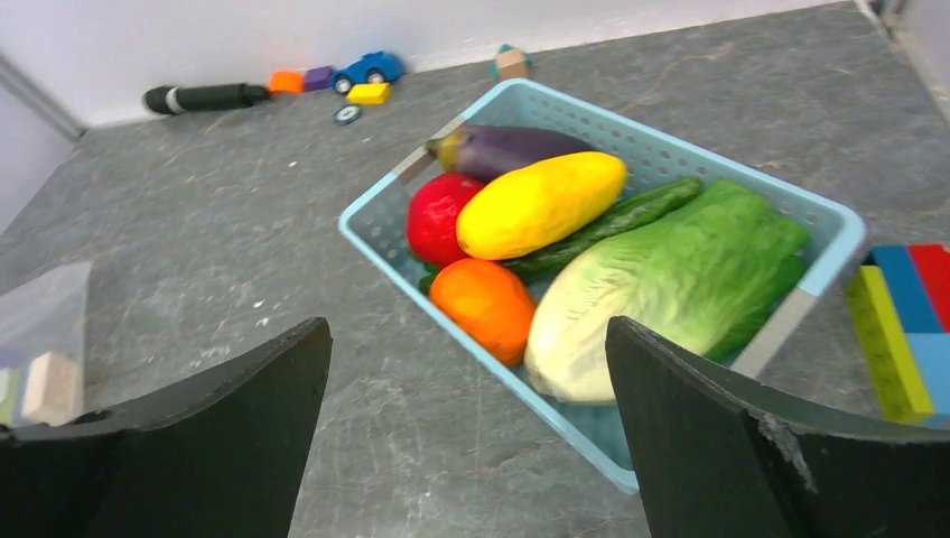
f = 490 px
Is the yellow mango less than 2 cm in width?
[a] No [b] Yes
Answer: [a]
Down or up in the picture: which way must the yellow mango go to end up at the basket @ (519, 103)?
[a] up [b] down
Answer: [a]
